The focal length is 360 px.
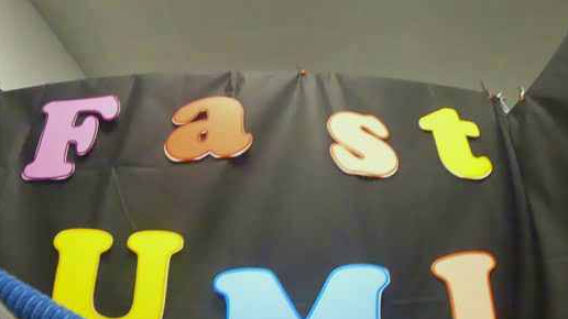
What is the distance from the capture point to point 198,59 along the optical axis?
8.035 ft

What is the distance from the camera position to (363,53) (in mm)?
2427

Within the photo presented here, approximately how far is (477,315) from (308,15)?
6.871ft

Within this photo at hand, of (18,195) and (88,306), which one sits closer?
(88,306)

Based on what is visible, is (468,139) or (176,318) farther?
(468,139)

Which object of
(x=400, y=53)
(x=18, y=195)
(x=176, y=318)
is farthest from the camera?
(x=400, y=53)

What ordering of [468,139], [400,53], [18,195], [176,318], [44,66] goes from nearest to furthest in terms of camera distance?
[176,318], [18,195], [468,139], [44,66], [400,53]

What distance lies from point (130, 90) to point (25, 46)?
56.21 inches

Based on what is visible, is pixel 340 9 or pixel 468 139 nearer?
pixel 468 139

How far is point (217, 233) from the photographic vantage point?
71.2 centimetres

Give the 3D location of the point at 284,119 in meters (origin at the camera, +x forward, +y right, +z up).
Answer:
(0.934, 0.005, 0.120)

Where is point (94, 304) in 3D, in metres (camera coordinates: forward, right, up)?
(0.601, -0.391, -0.338)

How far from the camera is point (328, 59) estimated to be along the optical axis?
2.499m

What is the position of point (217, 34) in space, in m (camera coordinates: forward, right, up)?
(2.256, -0.393, 0.979)

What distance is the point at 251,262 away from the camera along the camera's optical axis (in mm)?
669

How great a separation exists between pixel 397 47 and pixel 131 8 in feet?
5.870

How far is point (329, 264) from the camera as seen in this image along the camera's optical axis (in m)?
0.670

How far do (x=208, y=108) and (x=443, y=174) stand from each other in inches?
25.27

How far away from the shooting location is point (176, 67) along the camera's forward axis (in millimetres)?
2484

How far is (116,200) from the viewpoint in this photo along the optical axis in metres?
0.757

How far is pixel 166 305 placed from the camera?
1.985ft

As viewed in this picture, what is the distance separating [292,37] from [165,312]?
217.1 centimetres

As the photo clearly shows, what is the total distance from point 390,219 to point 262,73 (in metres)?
0.613
